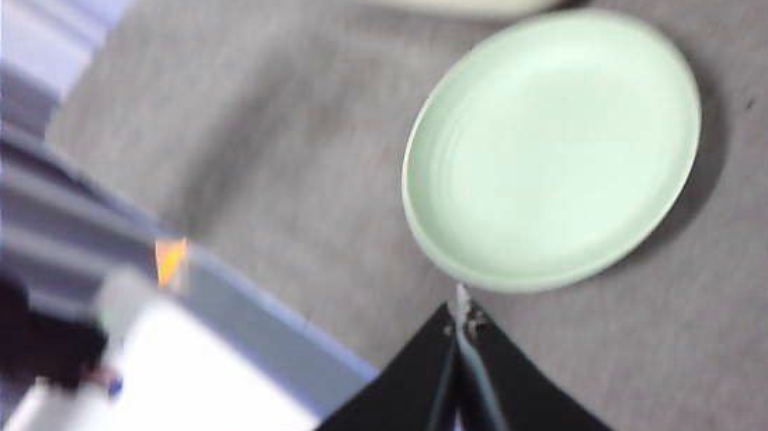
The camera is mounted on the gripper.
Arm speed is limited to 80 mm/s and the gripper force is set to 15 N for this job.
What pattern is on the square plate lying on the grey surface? The plate is round and plain.
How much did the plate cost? Can't tell from the photo.
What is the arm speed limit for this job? The arm speed limit is 80 mm/s.
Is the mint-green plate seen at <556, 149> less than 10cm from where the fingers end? Nope.
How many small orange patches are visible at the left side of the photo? There is one small orange patch.
